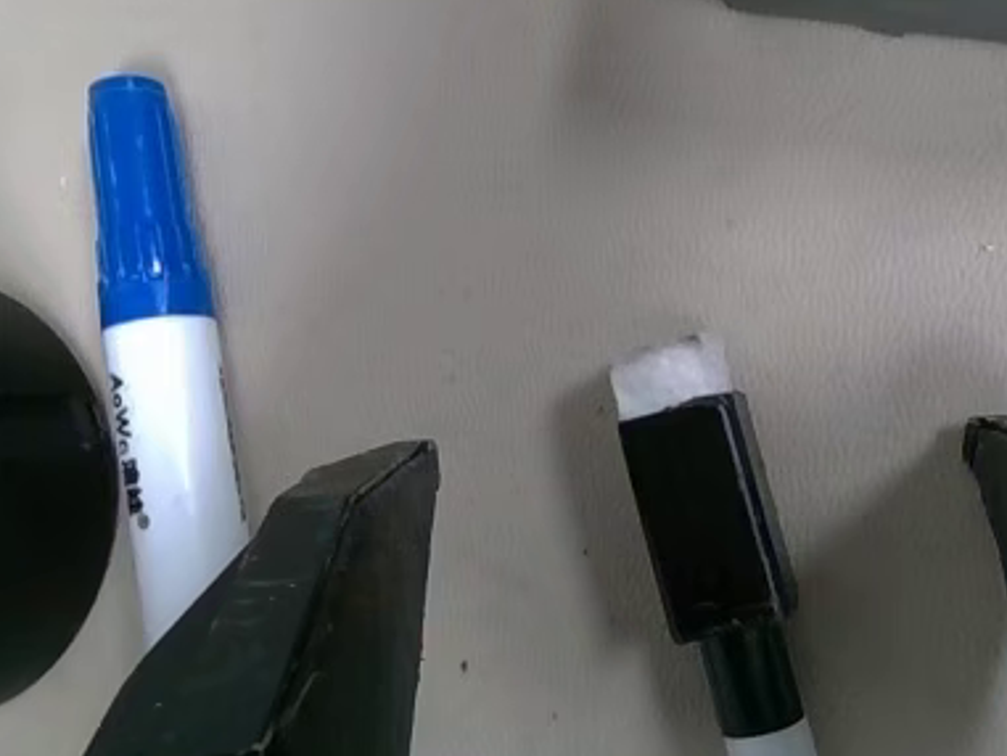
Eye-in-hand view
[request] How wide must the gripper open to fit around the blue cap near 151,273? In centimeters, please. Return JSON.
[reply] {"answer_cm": 1.1}
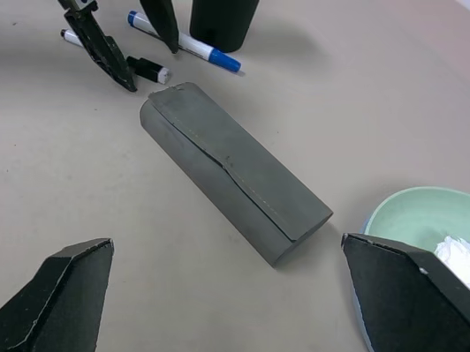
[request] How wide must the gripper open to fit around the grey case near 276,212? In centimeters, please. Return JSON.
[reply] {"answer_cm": 5.3}
